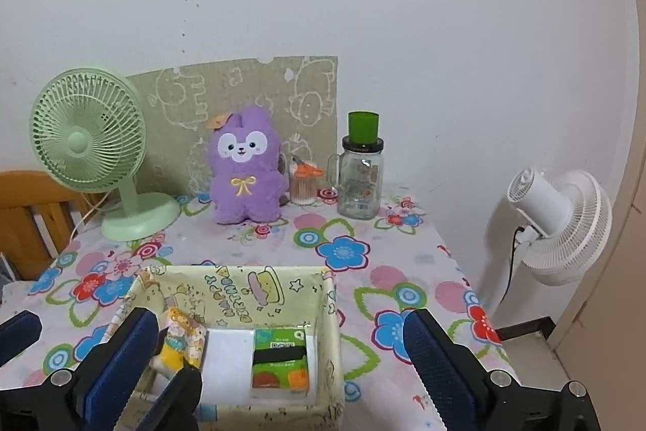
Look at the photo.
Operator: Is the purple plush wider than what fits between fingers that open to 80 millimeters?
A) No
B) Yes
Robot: B)
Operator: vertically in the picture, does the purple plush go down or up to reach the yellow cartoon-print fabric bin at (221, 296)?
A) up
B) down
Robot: B)
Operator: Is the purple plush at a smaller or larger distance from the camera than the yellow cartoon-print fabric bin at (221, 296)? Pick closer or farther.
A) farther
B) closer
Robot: A)
